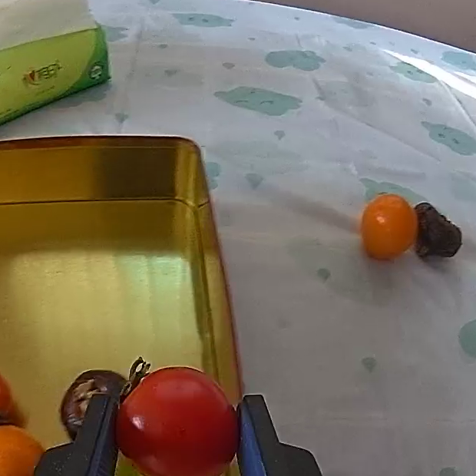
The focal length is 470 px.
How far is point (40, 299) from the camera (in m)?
0.24
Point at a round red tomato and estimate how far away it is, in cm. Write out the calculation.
Location: (174, 422)
Edges: (139, 468), (219, 388)
Size in the image = sqrt((219 - 139)**2 + (468 - 388)**2) = 113 px
Physical size ~ 2.8 cm
Distance from the camera = focal length * physical size / size in the image = 470 * 2.8 / 113 = 11.6 cm
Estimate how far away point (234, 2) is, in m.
0.51
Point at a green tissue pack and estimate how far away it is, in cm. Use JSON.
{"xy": [8, 54], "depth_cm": 29.7}
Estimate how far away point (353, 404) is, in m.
0.21
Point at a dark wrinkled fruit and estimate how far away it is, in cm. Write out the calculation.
Location: (97, 381)
Edges: (61, 421), (112, 371)
Size in the image = sqrt((112 - 61)**2 + (421 - 371)**2) = 71 px
Physical size ~ 3.0 cm
Distance from the camera = focal length * physical size / size in the image = 470 * 3.0 / 71 = 19.9 cm
